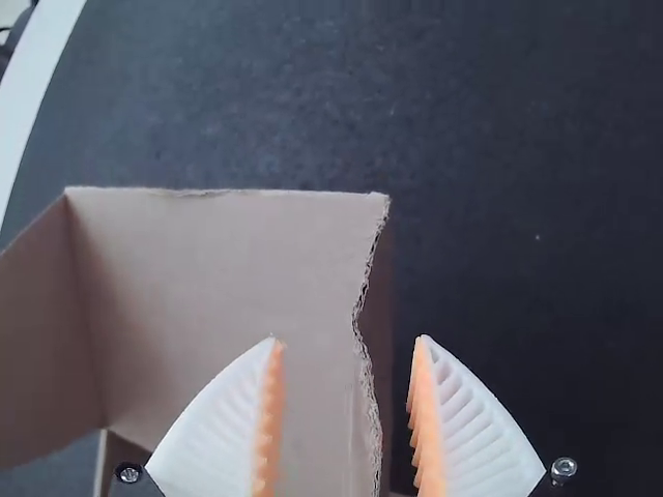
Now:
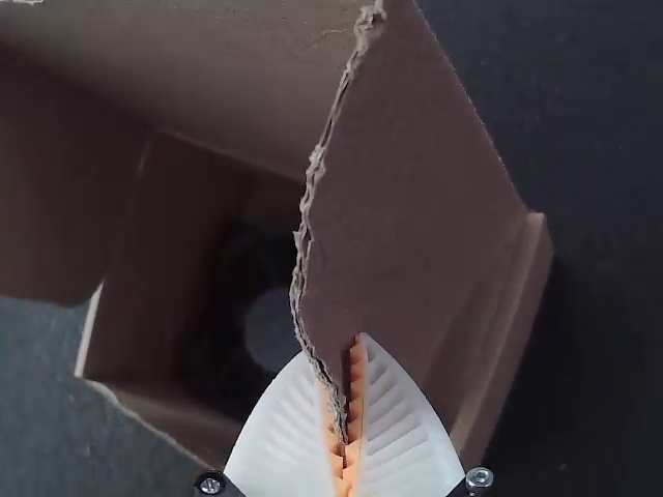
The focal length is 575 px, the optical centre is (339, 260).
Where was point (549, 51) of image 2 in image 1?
[504, 324]
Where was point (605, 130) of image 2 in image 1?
[551, 415]
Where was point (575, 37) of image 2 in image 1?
[534, 305]
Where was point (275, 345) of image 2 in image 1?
out of view
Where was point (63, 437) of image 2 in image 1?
out of view
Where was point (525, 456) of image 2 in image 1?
out of view
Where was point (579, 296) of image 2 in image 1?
out of view
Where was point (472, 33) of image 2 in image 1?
[427, 303]
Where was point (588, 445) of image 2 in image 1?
out of view
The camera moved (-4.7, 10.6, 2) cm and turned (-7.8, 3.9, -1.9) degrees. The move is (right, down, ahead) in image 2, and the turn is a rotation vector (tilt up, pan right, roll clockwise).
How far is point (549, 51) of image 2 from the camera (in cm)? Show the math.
Match in image 1: (504, 324)
Lens distortion: too large to triangulate
Depth ~ 26.2 cm
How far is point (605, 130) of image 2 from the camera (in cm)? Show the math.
Match in image 1: (551, 415)
Lens distortion: too large to triangulate
Depth ~ 24.4 cm
